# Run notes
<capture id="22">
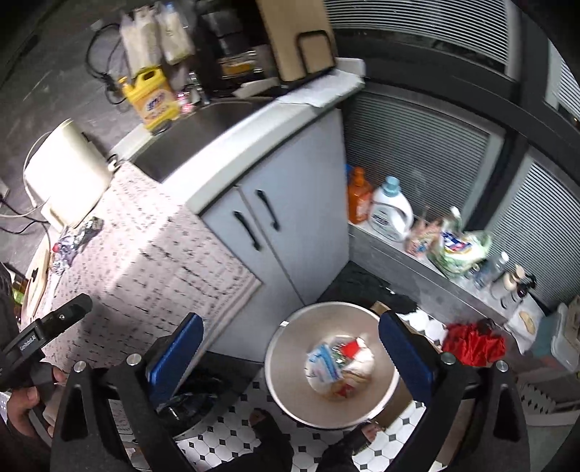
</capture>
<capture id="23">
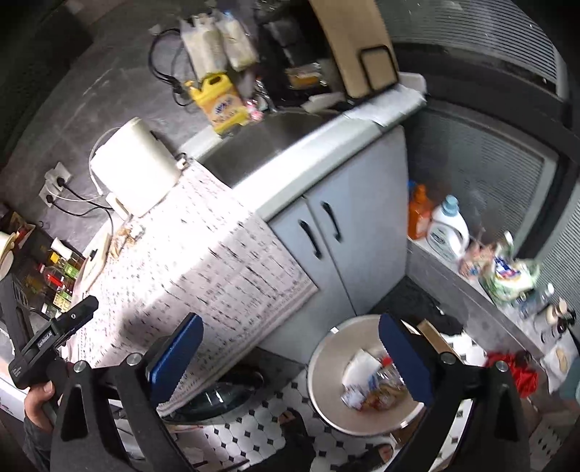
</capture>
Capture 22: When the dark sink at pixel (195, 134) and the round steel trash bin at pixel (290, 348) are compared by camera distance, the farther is the dark sink.
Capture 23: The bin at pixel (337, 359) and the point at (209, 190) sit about 484 mm from each other.
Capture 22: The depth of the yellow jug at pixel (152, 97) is 496 mm.
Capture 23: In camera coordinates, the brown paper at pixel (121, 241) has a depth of 570 mm.
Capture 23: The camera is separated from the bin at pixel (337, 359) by 474 mm.
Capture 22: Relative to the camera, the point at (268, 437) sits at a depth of 756 mm.
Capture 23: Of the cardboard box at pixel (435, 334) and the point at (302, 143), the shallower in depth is the point at (302, 143).
